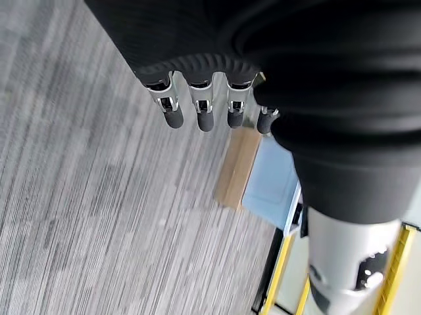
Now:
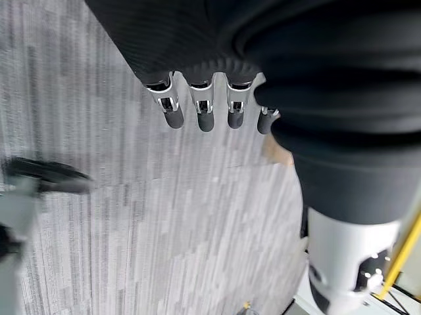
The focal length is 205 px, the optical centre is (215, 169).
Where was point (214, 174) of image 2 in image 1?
[161, 216]
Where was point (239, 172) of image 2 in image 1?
[189, 215]
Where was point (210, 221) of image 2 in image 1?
[150, 272]
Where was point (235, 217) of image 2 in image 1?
[179, 268]
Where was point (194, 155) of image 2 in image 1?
[141, 193]
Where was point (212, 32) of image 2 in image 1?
on the gripper
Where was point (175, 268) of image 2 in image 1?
out of view
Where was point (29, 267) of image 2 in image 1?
out of view
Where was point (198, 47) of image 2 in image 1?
on the gripper
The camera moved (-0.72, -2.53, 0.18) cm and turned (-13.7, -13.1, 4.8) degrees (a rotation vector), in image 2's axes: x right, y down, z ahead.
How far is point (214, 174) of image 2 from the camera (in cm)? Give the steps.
Match in image 1: (161, 216)
Lens distortion: small
With the camera's turn undone = (161, 216) rotated by (13.7, 13.1, -4.8) degrees = (212, 168)
Shift in y = 168 − 174 = -6 px, too small to triangulate
Depth ≈ 81.7 cm
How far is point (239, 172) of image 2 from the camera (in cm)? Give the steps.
Match in image 1: (189, 215)
Lens distortion: small
With the camera's turn undone = (189, 215) rotated by (13.7, 13.1, -4.8) degrees = (238, 165)
Shift in y = 165 − 172 = -7 px, too small to triangulate
Depth ≈ 91.8 cm
